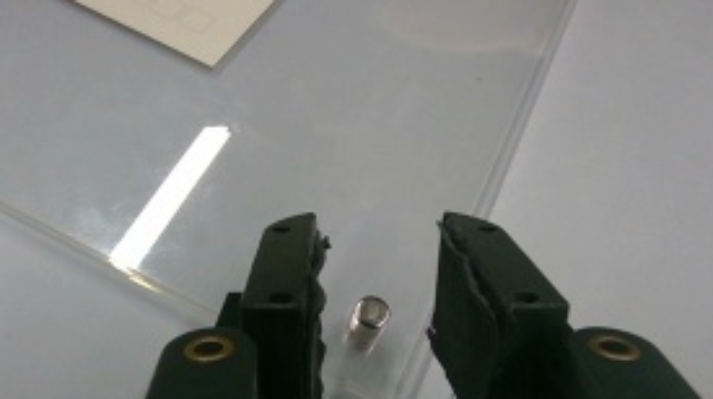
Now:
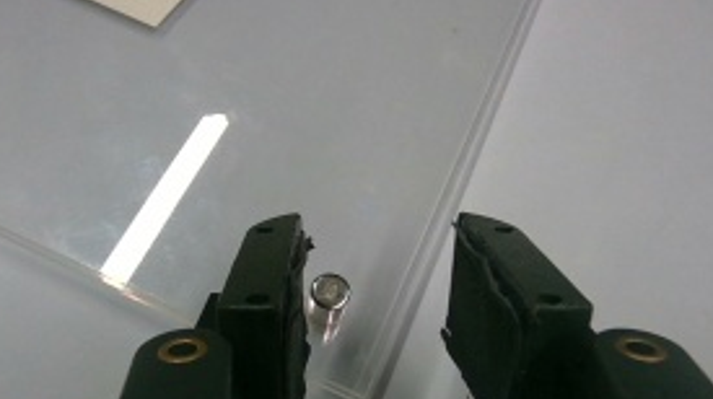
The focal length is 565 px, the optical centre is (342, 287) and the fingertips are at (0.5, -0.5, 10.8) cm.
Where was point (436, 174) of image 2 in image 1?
[458, 206]
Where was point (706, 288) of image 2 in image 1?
[698, 319]
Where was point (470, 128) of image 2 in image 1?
[490, 167]
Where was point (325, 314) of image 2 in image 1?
[369, 332]
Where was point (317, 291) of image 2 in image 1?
[361, 311]
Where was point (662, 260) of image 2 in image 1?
[660, 293]
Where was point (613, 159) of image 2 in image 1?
[618, 201]
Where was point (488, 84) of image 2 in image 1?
[507, 130]
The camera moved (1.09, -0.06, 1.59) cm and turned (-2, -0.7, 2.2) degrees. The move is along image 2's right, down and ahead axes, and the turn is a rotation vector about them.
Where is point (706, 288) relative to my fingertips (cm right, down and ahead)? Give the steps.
In image 1: (698, 319)
Lens distortion: small
Corrected for the turn = (698, 319) rotated by (2, 0.7, -2.2) degrees = (708, 286)
Parallax in x = 708 - 706 = 2 px, too small to triangulate
Estimated depth ≈ 13.6 cm
Right of the camera = (x - centre x) * depth / focal length = (706 - 342) * 13.6 / 565 = 8.8 cm
Down from the camera = (y - centre y) * depth / focal length = (288 - 287) * 13.6 / 565 = 0.0 cm
From the fingertips = (right, down, depth) - fingertips = (8.8, 0.0, 13.6) - (0.5, -0.5, 10.8) = (8.3, 0.5, 2.8) cm
Is that point where the fingertips would close? no
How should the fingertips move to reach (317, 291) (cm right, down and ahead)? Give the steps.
In image 1: (361, 311)
Lens distortion: small
Corrected for the turn = (361, 311) rotated by (2, 0.7, -2.2) degrees = (368, 290)
Parallax in x = 368 - 317 = 51 px
Pixels from centre = 368 - 342 = 26 px
Depth = (focal length * move right - pixels from centre * move ahead) / parallax = (565 * 1.09 - 26 * 1.59) / 51 = (615.85 - 41.34) / 51 = 574.51 / 51 = 11.3 cm
Right of the camera = (x - centre x) * depth / focal length = (317 - 342) * 11.3 / 565 = -0.5 cm
Down from the camera = (y - centre y) * depth / focal length = (291 - 287) * 11.3 / 565 = 0.1 cm
From the fingertips = (right, down, depth) - fingertips = (-0.5, 0.1, 11.3) - (0.5, -0.5, 10.8) = (-1.0, 0.6, 0.5) cm
Is that point where the fingertips would close? yes
